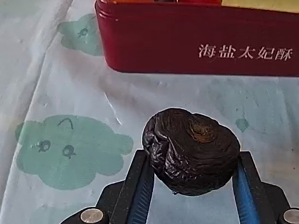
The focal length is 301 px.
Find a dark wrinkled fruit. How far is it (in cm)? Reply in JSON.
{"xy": [190, 148], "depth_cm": 10.5}
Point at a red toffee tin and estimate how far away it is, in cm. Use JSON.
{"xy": [264, 53], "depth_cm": 17.3}
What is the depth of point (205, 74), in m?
0.19
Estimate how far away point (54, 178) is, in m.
0.14
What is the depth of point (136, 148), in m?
0.15
